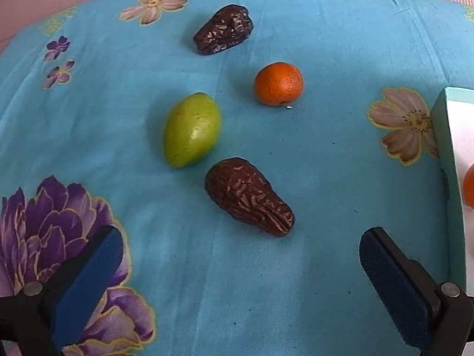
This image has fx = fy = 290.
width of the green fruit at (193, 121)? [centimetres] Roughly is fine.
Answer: 4 cm or so.
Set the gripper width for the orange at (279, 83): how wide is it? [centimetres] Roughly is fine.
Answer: Looks like 3 cm.
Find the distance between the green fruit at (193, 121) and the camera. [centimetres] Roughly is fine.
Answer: I'd estimate 18 cm.
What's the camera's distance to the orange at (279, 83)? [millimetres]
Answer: Its depth is about 189 mm.
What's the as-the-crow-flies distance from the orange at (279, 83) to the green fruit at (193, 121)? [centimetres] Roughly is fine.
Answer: Close to 6 cm.
